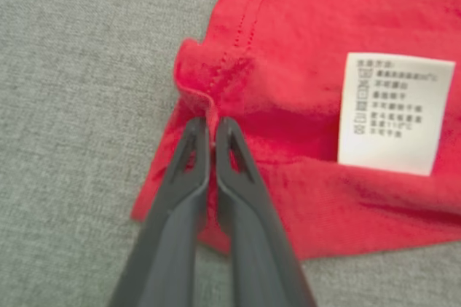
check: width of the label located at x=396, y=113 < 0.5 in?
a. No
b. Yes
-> a
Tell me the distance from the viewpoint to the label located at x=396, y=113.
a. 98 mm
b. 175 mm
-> a
